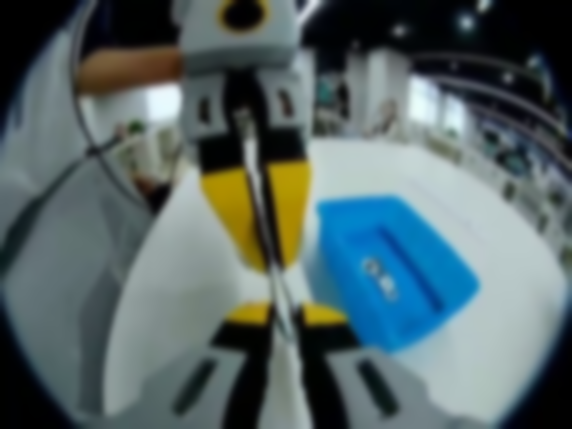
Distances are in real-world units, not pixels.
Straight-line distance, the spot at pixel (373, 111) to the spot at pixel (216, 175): 4667 mm.
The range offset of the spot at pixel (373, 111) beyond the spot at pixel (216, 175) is 3430 mm.
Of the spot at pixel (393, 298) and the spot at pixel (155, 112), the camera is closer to the spot at pixel (393, 298).
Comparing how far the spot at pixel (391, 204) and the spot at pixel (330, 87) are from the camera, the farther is the spot at pixel (330, 87).
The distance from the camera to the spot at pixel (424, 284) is 163 mm.
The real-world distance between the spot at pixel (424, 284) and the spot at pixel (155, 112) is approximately 5229 mm.
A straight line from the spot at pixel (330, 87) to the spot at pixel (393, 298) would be 2108 mm long.
